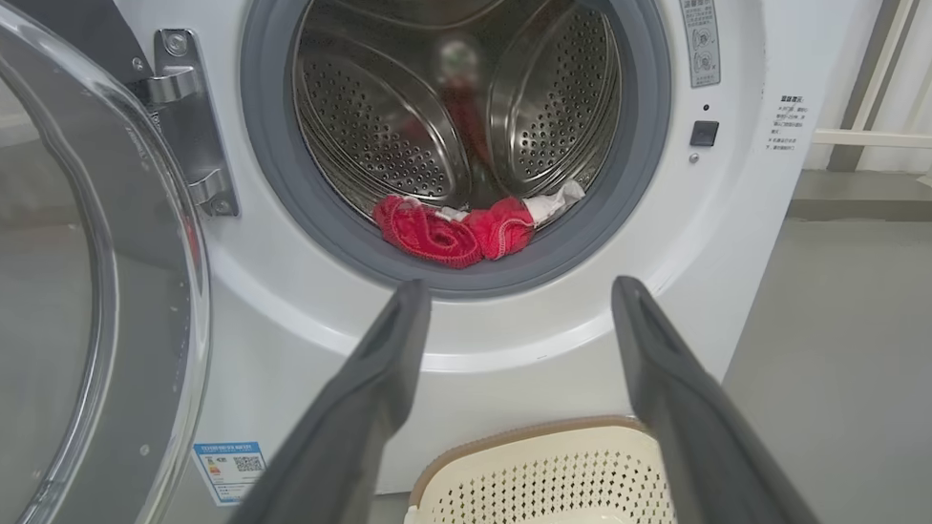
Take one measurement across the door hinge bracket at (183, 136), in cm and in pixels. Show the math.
Actual size ≈ 12.5 cm
Opposite edges: (157, 31), (202, 209)
Size in the image = √((202 - 157)² + (209 - 31)²) = 184 px
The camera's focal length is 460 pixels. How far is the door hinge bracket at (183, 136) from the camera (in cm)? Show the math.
Depth = focal length · actual size / size in the image = 460 · 12.5 / 184 = 31.2 cm
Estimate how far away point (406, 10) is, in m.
0.639
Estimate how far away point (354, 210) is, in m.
0.452
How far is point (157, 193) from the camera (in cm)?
20.8
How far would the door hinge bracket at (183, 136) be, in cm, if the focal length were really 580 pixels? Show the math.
Depth = focal length · actual size / size in the image = 580 · 12.5 / 184 = 39.4 cm
